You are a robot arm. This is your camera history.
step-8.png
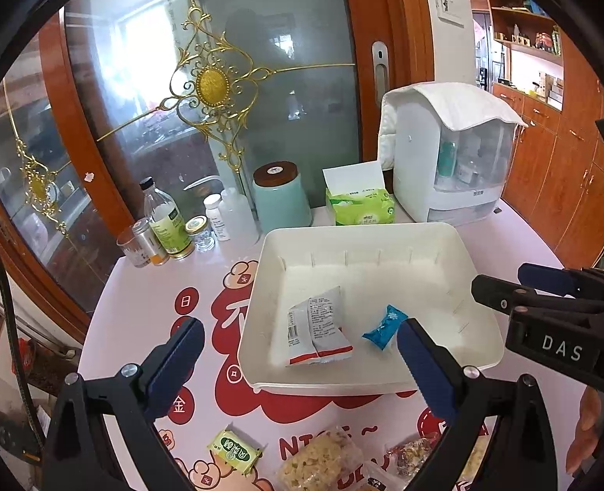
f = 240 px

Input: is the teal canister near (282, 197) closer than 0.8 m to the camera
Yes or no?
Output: Yes
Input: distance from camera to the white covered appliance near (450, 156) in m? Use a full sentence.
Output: The white covered appliance near (450, 156) lies at roughly 0.352 m from the camera.
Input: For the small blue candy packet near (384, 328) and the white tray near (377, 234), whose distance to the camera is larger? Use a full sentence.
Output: Of the small blue candy packet near (384, 328) and the white tray near (377, 234), the camera is farther from the white tray.
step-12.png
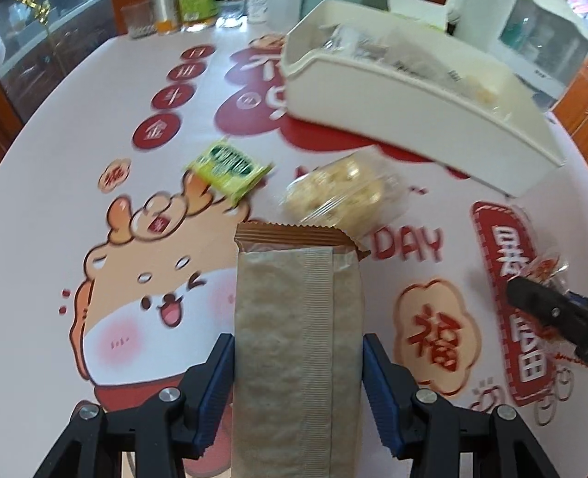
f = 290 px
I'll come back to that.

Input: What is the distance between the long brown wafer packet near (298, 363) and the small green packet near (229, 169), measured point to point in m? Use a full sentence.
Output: The distance of the long brown wafer packet near (298, 363) from the small green packet near (229, 169) is about 0.164 m.
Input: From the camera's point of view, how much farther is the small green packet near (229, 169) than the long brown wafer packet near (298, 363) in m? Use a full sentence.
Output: The small green packet near (229, 169) sits deeper in the scene than the long brown wafer packet near (298, 363), by 0.115 m.
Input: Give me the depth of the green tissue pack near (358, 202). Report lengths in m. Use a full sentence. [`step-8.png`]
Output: The green tissue pack near (358, 202) appears at a camera distance of 0.453 m.
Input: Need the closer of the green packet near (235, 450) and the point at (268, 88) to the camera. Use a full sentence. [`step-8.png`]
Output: When the green packet near (235, 450) and the point at (268, 88) are compared by distance to the camera, the closer is the green packet near (235, 450).
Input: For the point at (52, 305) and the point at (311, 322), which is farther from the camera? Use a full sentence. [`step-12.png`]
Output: Of the pair the point at (52, 305) and the point at (311, 322), the one farther out is the point at (52, 305).
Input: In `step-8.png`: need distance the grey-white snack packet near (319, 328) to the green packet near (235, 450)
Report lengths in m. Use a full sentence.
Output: The distance separating the grey-white snack packet near (319, 328) and the green packet near (235, 450) is roughly 0.198 m.
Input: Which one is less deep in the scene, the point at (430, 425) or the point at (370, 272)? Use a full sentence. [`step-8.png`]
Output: Looking at the point at (430, 425) and the point at (370, 272), what sits nearer the lens is the point at (430, 425).
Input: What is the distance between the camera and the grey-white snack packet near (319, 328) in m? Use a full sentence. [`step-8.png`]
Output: The z-distance from the camera to the grey-white snack packet near (319, 328) is 0.291 m.
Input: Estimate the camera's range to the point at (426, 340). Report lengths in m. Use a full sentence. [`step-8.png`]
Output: The point at (426, 340) appears at a camera distance of 0.083 m.
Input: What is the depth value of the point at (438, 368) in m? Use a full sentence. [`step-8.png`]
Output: The point at (438, 368) lies at roughly 0.067 m from the camera.
